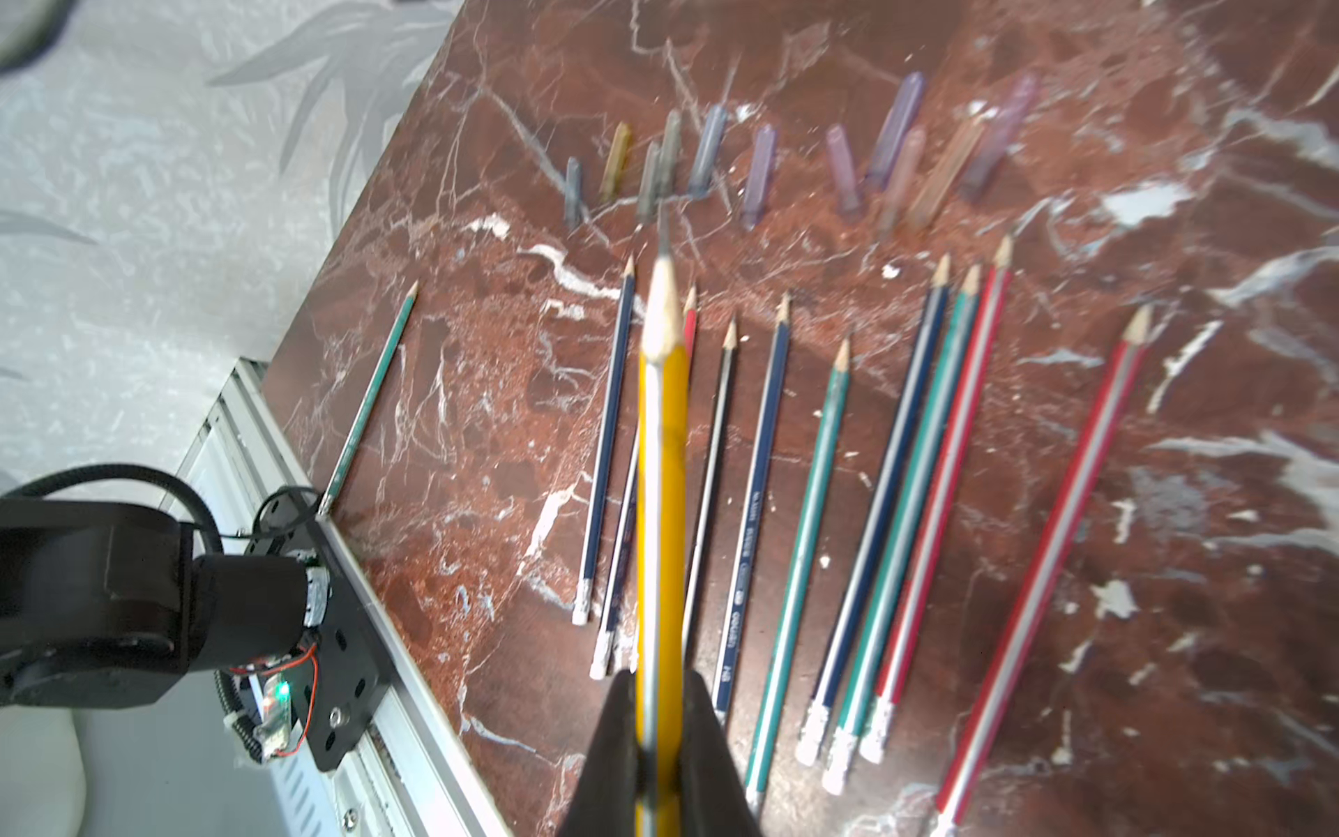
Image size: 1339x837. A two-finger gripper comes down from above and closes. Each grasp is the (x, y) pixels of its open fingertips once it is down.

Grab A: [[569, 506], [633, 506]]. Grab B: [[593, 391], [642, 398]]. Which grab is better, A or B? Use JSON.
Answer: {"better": "B", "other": "blocked"}

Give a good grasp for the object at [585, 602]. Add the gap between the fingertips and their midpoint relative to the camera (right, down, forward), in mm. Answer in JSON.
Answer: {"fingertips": [[575, 444], [649, 442]], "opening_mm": 45, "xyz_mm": [-23, 10, 241]}

